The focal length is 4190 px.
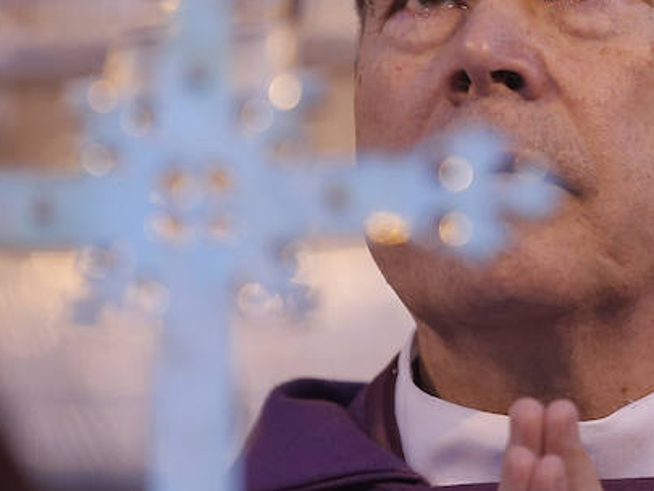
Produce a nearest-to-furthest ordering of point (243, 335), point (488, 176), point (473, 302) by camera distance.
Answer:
point (488, 176), point (473, 302), point (243, 335)

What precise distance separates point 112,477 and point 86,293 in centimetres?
712

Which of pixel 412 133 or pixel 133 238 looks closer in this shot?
pixel 133 238

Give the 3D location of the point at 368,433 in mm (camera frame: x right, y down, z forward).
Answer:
(47, 212, 4726)

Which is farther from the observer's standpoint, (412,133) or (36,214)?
(412,133)

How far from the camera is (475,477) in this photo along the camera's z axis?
4418 millimetres

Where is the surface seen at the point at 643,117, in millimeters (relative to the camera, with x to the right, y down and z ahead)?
(318, -129, 4215)

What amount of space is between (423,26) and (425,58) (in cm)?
7

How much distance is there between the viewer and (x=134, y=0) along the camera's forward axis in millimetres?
11674

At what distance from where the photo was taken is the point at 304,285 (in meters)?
3.47

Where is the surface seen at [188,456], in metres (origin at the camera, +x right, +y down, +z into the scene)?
(-0.11, 0.17, 3.38)

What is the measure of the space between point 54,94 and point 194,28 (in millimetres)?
8561

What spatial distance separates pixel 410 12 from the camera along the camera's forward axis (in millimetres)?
4434

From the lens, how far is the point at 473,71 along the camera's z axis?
4071 millimetres

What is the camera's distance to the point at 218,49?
3528 millimetres

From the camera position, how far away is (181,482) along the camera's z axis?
3379mm

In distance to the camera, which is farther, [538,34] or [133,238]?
[538,34]

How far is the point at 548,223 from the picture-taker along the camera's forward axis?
407 centimetres

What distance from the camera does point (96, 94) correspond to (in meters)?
3.56

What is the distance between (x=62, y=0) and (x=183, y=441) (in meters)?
8.47

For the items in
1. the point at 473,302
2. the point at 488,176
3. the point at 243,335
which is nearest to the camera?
the point at 488,176

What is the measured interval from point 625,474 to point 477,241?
111 cm

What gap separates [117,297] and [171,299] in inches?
1.9
